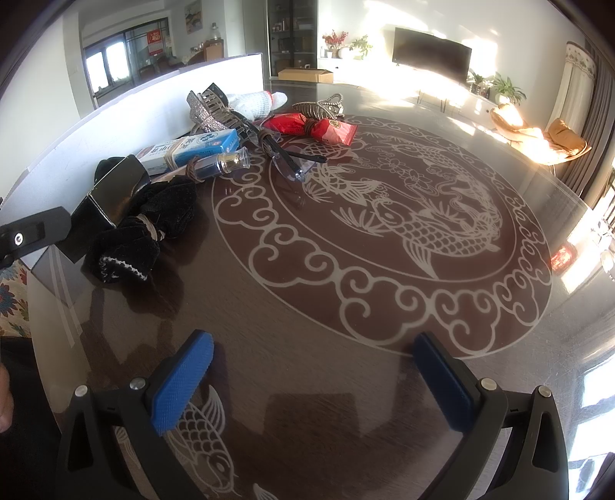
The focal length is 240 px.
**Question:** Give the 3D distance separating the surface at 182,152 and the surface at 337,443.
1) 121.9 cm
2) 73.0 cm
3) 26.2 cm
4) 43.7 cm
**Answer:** 3) 26.2 cm

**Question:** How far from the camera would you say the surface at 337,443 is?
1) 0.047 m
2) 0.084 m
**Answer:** 2) 0.084 m

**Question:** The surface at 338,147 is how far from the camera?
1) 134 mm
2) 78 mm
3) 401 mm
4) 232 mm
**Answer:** 4) 232 mm

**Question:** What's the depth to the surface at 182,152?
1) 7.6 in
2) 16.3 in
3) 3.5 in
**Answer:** 1) 7.6 in

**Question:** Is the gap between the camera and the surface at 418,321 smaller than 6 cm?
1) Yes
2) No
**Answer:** 2) No

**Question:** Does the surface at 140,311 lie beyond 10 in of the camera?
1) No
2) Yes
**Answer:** 1) No

